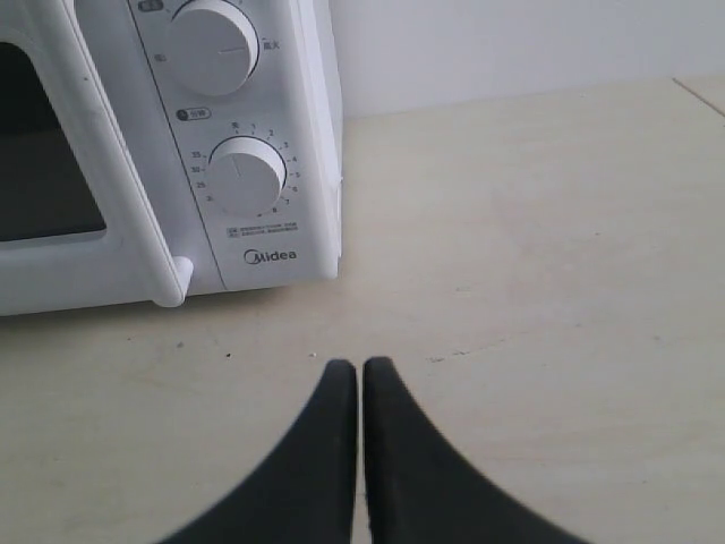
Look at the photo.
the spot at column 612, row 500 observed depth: 10.5 inches.
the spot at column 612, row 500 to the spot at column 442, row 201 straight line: 11.4 inches.
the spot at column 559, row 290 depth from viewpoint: 15.3 inches.
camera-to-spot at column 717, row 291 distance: 14.6 inches.
